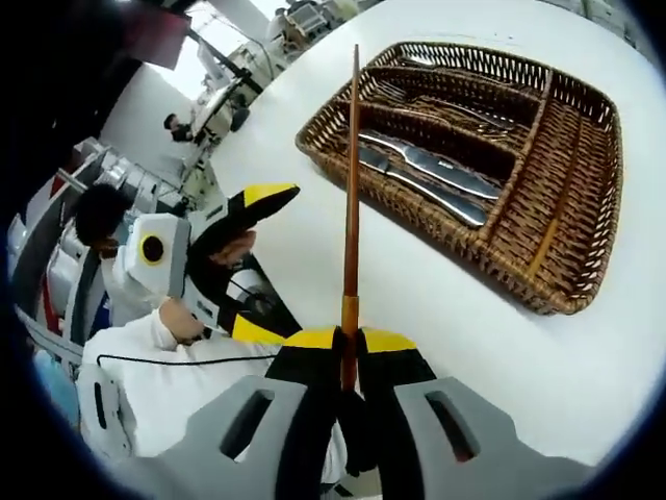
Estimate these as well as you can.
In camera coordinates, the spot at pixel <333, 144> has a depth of 0.29 m.
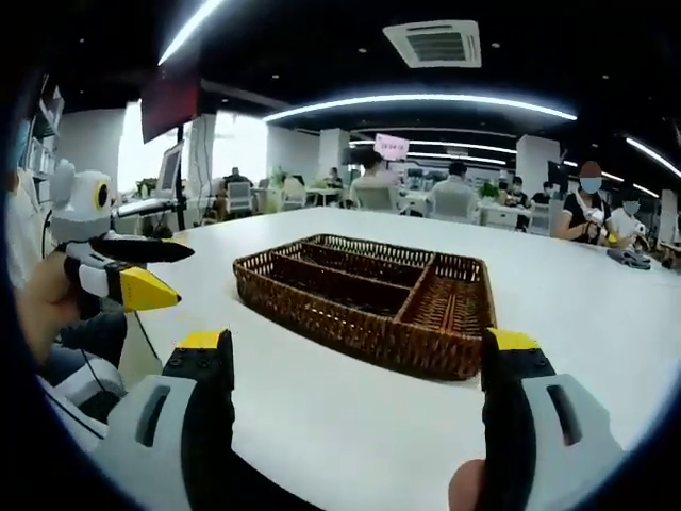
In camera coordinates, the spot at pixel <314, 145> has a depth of 5.81 m.
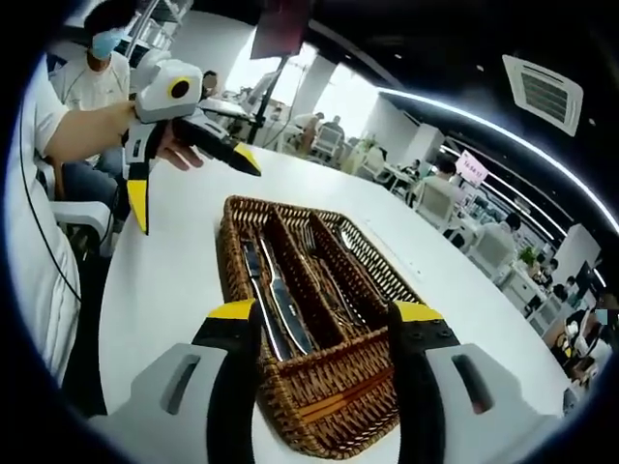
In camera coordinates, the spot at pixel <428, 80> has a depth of 2.96 m.
